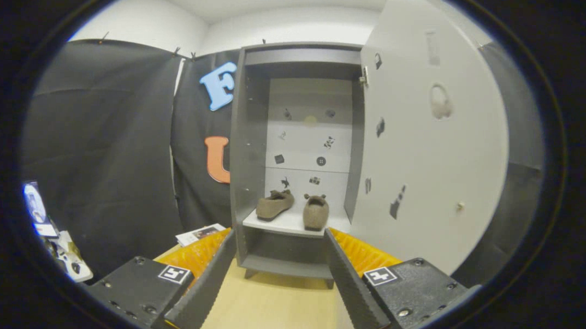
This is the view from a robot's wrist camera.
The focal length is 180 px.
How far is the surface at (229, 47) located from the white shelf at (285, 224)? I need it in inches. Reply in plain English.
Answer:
Just about 56.1 in.
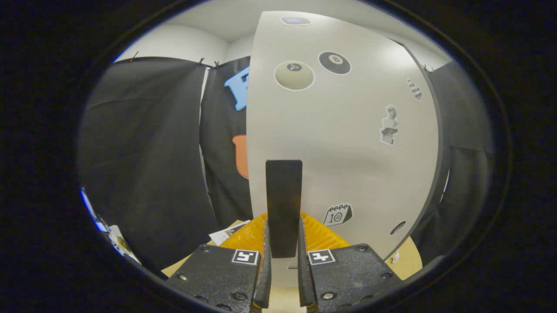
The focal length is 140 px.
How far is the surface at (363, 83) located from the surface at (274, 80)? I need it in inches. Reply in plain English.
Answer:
Just about 4.5 in.
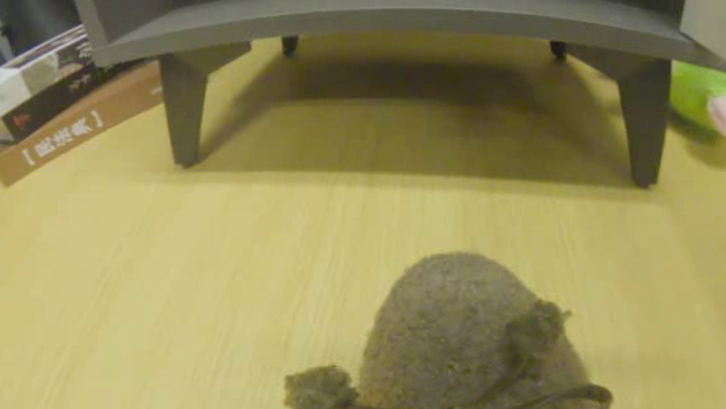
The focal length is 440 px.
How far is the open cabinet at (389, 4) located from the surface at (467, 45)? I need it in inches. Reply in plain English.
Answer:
Just about 13.9 in.
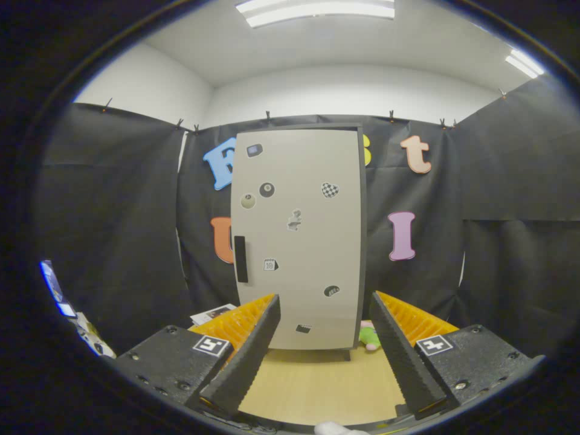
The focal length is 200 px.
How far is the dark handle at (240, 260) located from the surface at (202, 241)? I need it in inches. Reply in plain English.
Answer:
Just about 27.6 in.
